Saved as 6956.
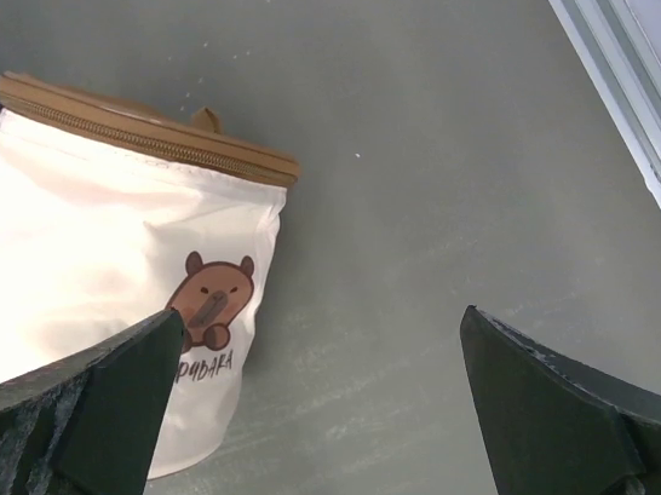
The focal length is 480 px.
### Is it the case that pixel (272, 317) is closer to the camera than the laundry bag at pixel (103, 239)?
no

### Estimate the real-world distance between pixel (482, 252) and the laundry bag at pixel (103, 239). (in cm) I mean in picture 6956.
25 cm

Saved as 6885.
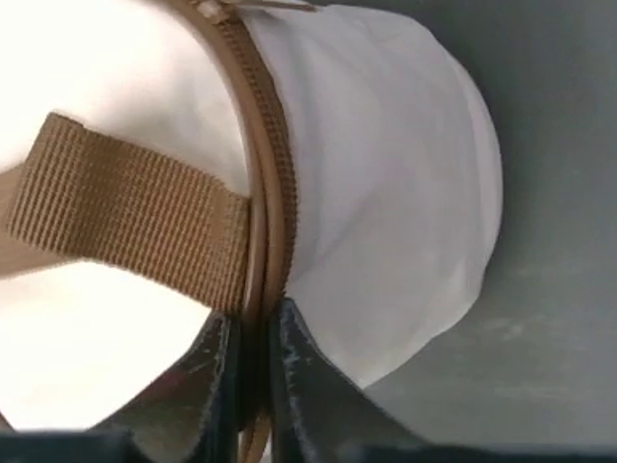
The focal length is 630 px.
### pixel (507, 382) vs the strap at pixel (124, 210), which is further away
pixel (507, 382)

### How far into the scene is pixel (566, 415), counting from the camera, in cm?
28 cm

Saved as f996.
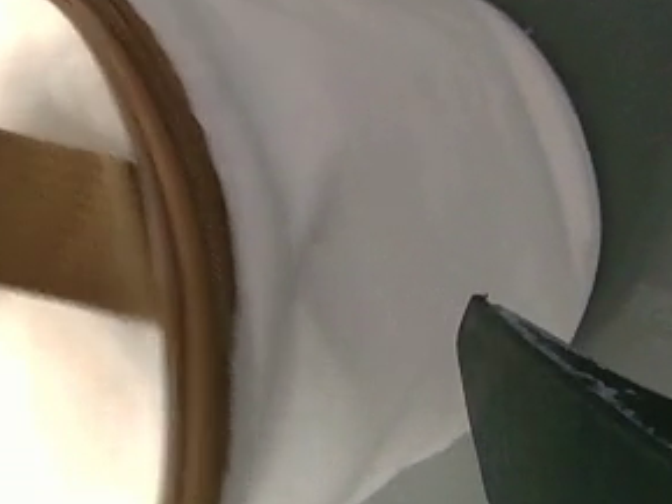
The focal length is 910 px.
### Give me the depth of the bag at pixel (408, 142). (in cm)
20 cm

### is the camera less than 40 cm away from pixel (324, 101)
yes

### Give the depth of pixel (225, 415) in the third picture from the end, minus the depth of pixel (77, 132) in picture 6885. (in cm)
14 cm

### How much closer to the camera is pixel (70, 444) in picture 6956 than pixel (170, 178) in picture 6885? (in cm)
5 cm

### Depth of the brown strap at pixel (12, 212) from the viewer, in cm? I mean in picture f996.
15 cm

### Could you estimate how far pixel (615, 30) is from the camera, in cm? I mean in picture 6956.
33 cm

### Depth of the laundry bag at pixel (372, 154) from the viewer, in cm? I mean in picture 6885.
17 cm

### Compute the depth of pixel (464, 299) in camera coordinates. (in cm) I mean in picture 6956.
34 cm

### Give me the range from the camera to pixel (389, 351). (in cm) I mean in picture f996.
19 cm

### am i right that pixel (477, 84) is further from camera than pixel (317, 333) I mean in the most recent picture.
yes

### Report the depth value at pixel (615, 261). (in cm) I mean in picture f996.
28 cm

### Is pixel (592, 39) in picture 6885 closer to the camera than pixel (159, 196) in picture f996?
no

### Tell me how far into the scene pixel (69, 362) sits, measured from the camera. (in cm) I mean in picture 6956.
10 cm

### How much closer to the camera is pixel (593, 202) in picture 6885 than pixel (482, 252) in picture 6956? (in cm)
8 cm

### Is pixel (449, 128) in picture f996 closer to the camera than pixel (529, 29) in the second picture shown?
yes

